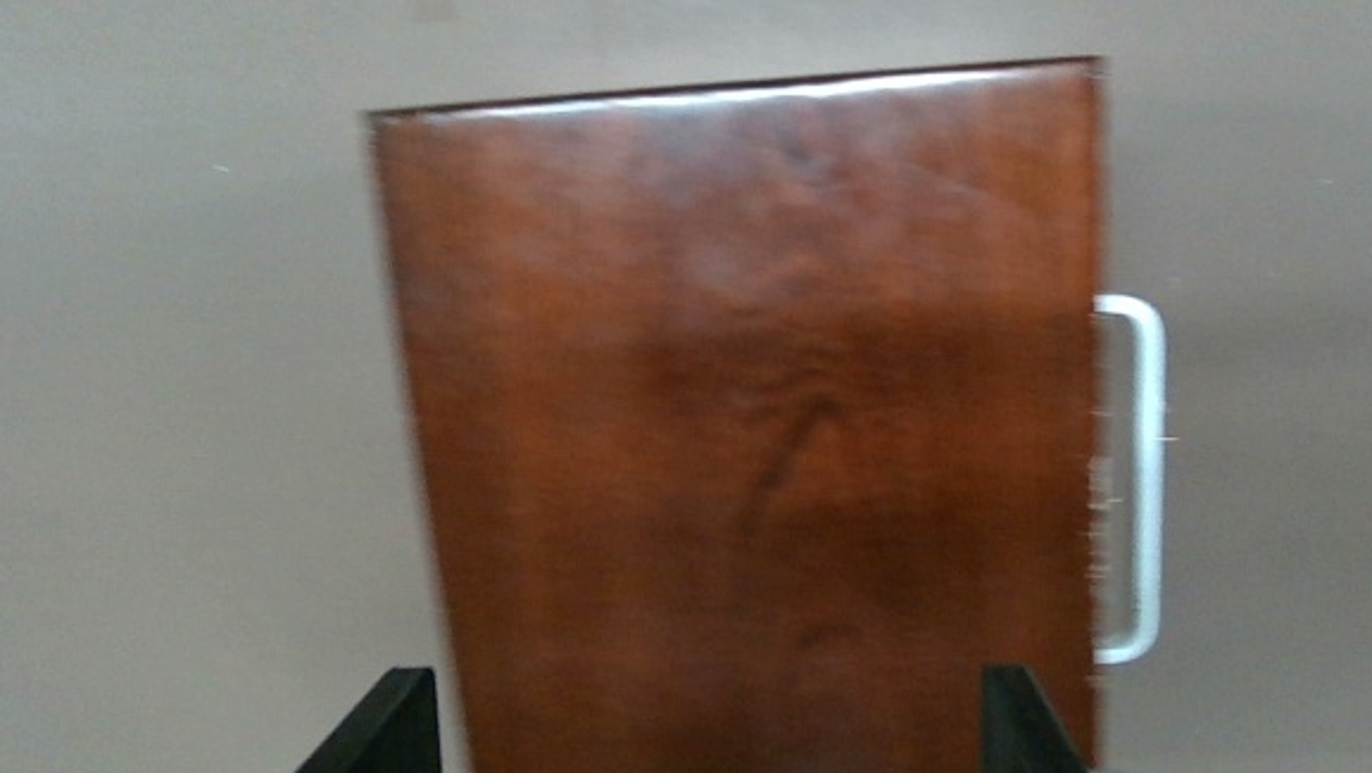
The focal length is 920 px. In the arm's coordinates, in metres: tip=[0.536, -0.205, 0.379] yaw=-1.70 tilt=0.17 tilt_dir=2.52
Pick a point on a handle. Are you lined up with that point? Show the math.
Handle: at (1149, 341)
Going straight down, the gripper lands at: (778, 399)
Gap right in the image ≈ 0.200 m
Gap up in the image ≈ -0.029 m, after correcting for the viewing angle (in raw pixels, the point is above the landing spot)
Image right, in the arm's axes = (cos(yaw), sin(yaw)) = (cos(-1.70), sin(-1.70)) = (-0.129, -0.992)
Image up, in the arm's axes = (-sin(yaw), cos(yaw)) = (0.992, -0.129)
Move = gap right × image right + gap up × image up = 0.200 × (-0.129, -0.992) + (-0.029) × (0.992, -0.129) = (-0.055, -0.195) m
Goal = tip + move = (0.536, -0.205) + (-0.055, -0.195) = (0.481, -0.400) m
Length of the move = √((-0.055)² + (-0.195)²) = 0.203 m
Lined up (within 0.02 m)? 0.203 ≥ 0.02, so no
